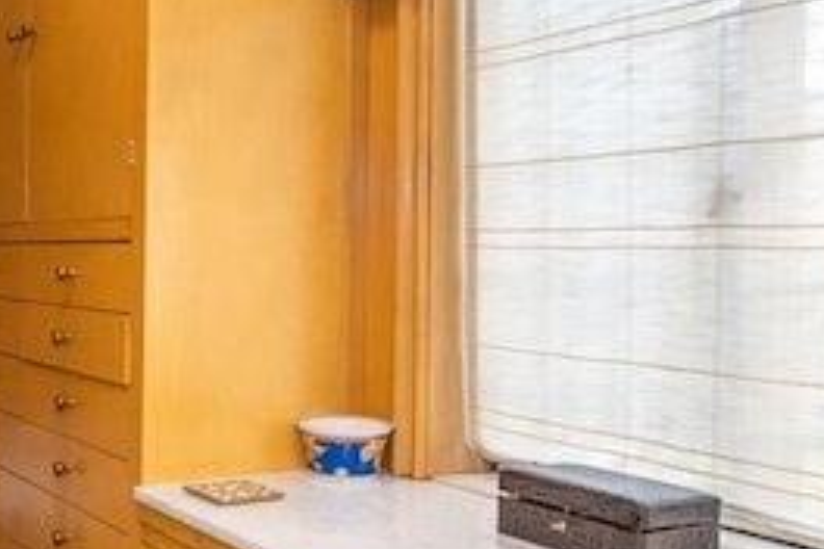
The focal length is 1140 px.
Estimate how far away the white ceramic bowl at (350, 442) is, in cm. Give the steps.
Edges: (295, 427), (393, 432)
True size ≈ 17.4 cm
Size in pixels = √((393 - 295)² + (432 - 427)²) = 98 px
Distance = focal length × true size / size in pixels = 1140 × 17.4 / 98 = 202.4 cm
